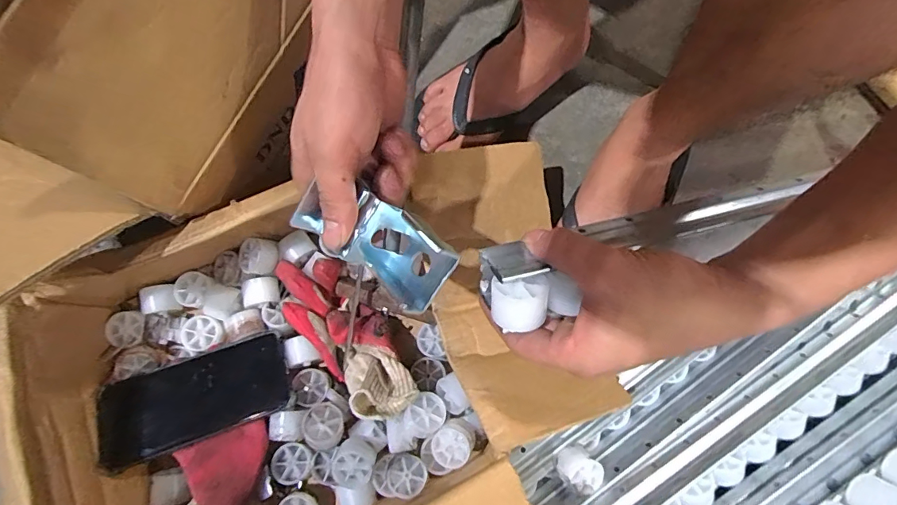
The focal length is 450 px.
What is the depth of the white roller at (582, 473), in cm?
39.4
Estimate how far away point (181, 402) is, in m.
0.407
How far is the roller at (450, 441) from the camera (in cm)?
40.1
